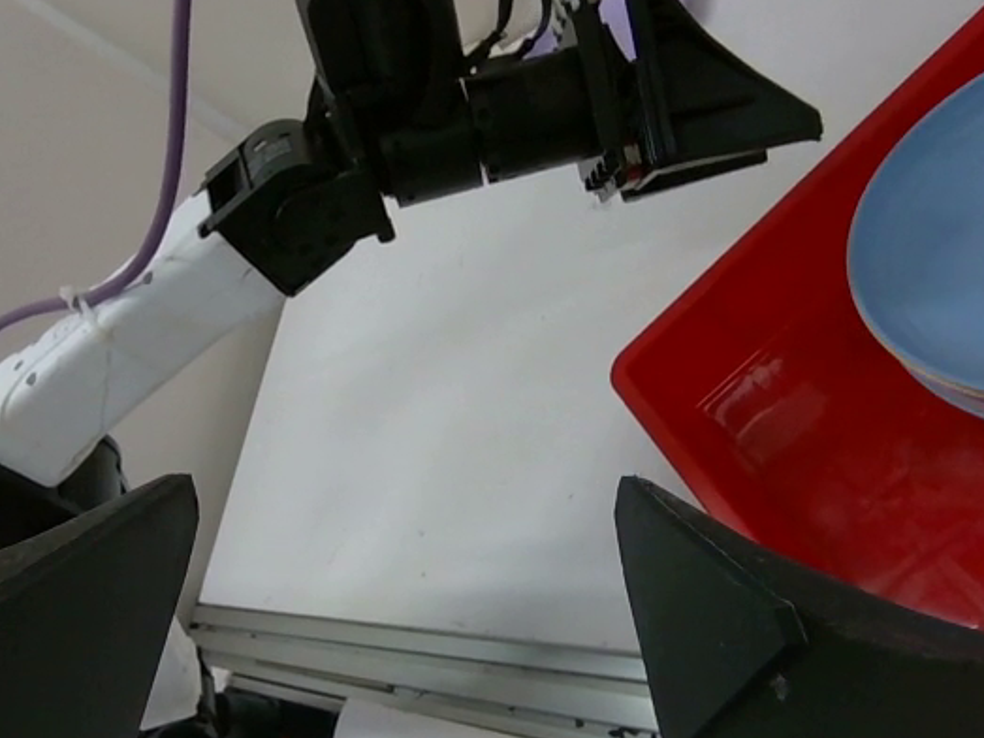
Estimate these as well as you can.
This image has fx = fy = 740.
Prompt: how far the red plastic bin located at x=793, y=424 from gripper fingers
Response: Around 389 mm, I'd say.

